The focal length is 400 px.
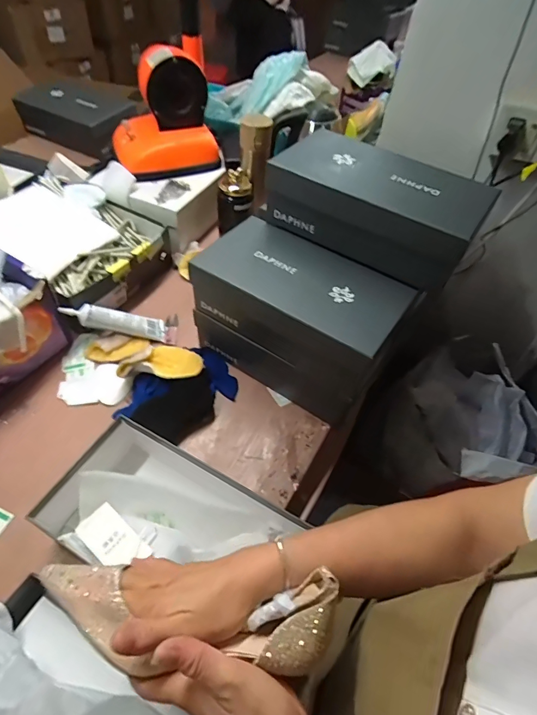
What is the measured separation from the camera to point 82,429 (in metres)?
0.619

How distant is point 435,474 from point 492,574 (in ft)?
1.593

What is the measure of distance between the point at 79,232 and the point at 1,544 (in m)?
0.584

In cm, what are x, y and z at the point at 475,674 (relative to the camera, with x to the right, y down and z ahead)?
(12.4, 19.1, 24.0)

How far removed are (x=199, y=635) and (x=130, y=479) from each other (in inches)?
9.53

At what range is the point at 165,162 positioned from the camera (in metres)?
0.893

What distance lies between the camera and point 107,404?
2.092 feet

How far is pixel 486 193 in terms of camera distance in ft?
1.935

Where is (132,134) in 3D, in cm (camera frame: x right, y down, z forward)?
(-28.5, -46.8, 83.6)

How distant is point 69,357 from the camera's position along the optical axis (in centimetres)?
69.1

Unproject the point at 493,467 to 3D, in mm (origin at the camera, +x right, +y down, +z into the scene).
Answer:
(389, 191, 691)

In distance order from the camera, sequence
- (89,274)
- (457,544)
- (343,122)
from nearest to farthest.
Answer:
1. (457,544)
2. (89,274)
3. (343,122)

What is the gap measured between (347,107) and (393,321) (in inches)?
36.15

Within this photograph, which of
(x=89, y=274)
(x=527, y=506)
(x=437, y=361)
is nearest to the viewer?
(x=527, y=506)

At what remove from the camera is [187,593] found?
0.309m

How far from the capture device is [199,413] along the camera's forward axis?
64.4 centimetres

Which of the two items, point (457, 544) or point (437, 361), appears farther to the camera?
point (437, 361)

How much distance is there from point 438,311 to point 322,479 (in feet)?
2.152

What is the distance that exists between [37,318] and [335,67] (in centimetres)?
197.6

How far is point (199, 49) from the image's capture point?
75.3cm

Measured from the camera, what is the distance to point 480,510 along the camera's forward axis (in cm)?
33.3

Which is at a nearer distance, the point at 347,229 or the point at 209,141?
the point at 347,229
